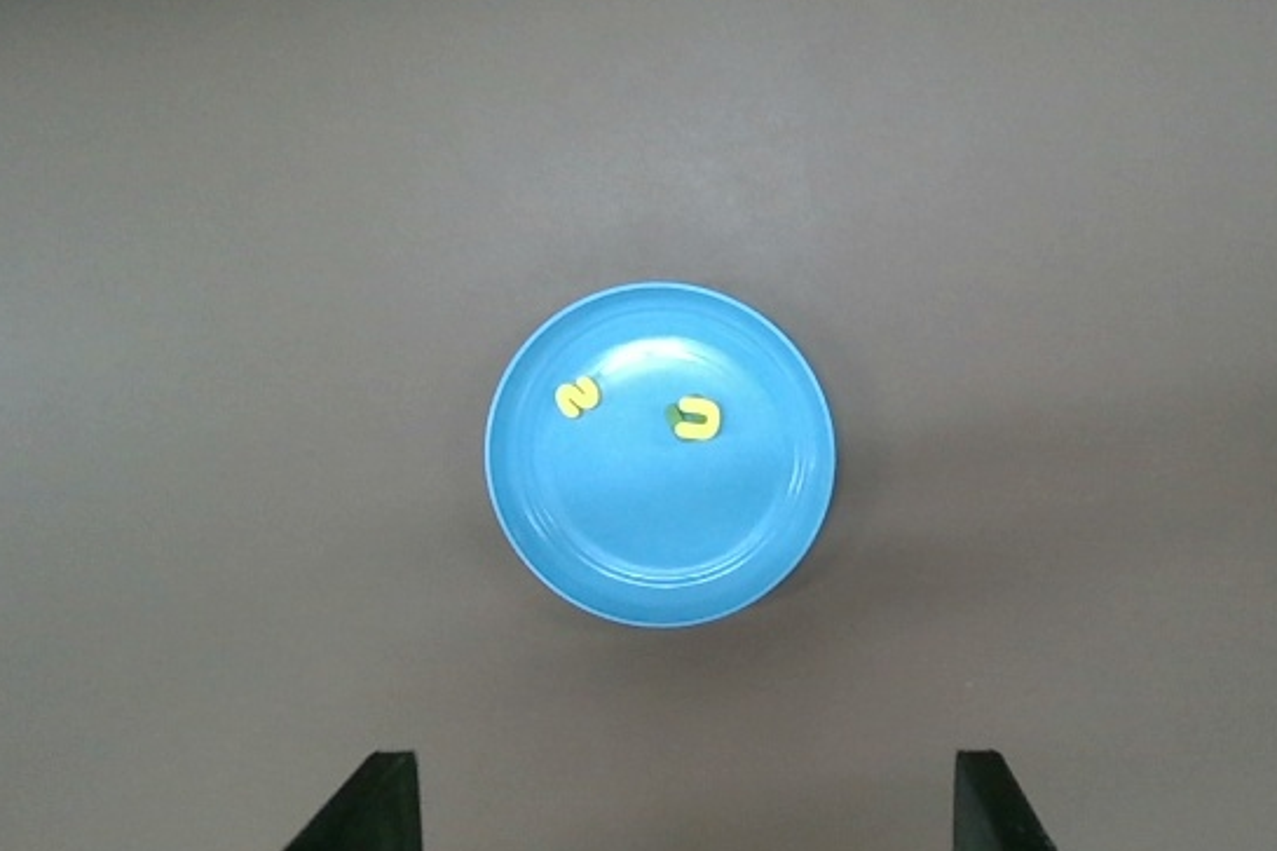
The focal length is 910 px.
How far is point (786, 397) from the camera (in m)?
0.52
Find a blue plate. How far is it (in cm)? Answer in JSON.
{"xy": [694, 521], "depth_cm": 53.7}
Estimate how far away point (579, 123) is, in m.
0.51
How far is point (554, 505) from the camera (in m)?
0.53
